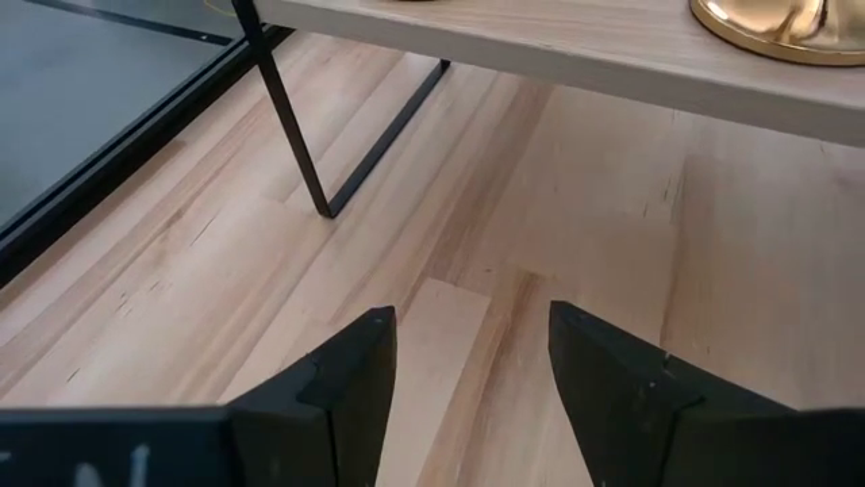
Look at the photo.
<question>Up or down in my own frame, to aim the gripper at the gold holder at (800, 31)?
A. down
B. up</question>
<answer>B</answer>
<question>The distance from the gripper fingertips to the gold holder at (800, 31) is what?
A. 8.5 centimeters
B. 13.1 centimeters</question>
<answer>B</answer>
